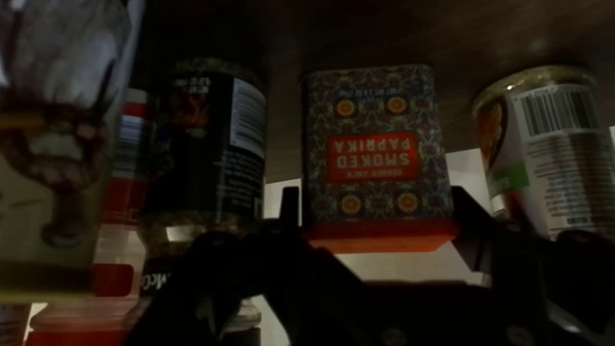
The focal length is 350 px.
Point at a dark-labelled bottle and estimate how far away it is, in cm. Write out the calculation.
Position in the image: (203, 154)
Opposite edges: (147, 189), (261, 205)
Apparent span = √((261 - 147)² + (205 - 189)²) = 115 px
True span ≈ 4.6 cm
Distance = focal length × true span / apparent span = 350 × 4.6 / 115 = 14.0 cm
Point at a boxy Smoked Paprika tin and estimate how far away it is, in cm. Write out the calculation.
Position in the image: (373, 115)
Opposite edges: (301, 163), (444, 156)
Apparent span = √((444 - 301)² + (163 - 156)²) = 143 px
True span ≈ 5.9 cm
Distance = focal length × true span / apparent span = 350 × 5.9 / 143 = 14.4 cm
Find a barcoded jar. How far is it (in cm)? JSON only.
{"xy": [552, 144], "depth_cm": 15.5}
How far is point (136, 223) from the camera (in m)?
0.138
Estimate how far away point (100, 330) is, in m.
0.128
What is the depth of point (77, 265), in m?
0.080
